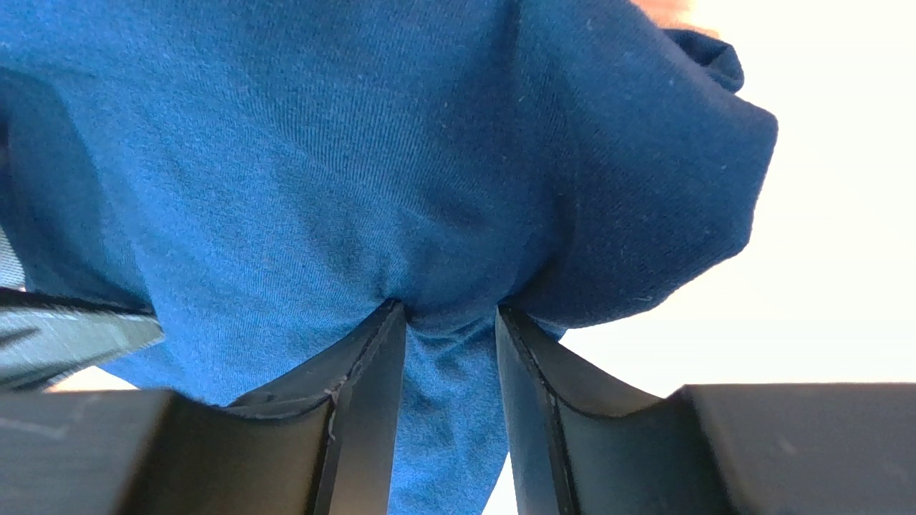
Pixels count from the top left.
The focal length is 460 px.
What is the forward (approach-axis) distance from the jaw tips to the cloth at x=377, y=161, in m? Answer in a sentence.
The cloth at x=377, y=161 lies ahead of the gripper tips, along the gripper axis, by 0.012 metres.

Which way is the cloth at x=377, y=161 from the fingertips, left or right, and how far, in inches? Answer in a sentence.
Lining my fingers up with the cloth at x=377, y=161 takes a sideways move of 0.7 inches left.

